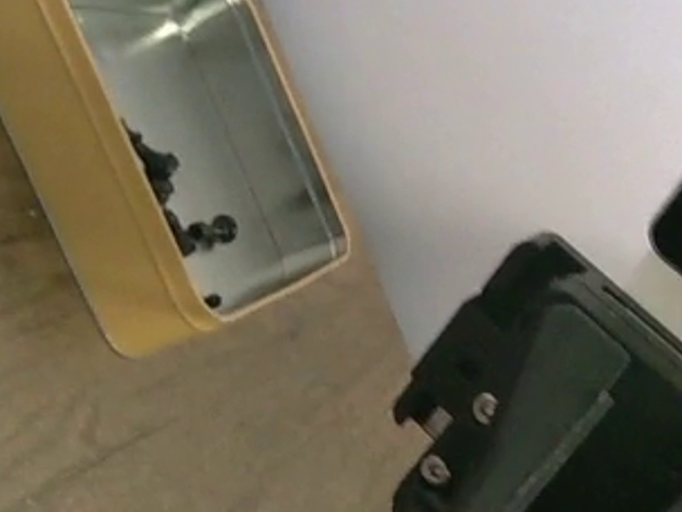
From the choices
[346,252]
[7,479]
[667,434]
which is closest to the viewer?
[667,434]

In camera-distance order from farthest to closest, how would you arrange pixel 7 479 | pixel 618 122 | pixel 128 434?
pixel 618 122 → pixel 128 434 → pixel 7 479

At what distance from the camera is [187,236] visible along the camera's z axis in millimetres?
500

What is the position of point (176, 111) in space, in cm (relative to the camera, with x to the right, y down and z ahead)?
(-9.7, -8.5, 54.2)

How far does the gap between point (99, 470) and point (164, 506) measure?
0.043 meters

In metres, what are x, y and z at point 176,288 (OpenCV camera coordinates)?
(-0.074, 0.015, 0.403)

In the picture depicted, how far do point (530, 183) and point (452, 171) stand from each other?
67 millimetres

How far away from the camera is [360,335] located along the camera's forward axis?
2.170 ft

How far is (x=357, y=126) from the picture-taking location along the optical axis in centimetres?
76.5

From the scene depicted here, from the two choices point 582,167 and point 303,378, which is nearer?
point 303,378

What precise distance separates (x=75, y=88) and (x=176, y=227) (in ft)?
0.363

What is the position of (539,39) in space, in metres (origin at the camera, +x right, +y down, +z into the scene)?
(0.157, -0.169, 0.697)

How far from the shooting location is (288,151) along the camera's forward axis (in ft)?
1.859

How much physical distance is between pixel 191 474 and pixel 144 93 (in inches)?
8.66

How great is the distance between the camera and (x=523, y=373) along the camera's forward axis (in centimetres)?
16.4

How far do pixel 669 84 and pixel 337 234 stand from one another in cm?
30.0

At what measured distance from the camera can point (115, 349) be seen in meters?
0.428

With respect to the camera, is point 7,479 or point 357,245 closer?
point 7,479

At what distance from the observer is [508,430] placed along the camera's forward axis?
15.6 cm

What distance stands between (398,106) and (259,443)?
0.351 m

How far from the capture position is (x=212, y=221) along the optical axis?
52.1 cm

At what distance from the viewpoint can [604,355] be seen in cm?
17.0

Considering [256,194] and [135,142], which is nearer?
[135,142]
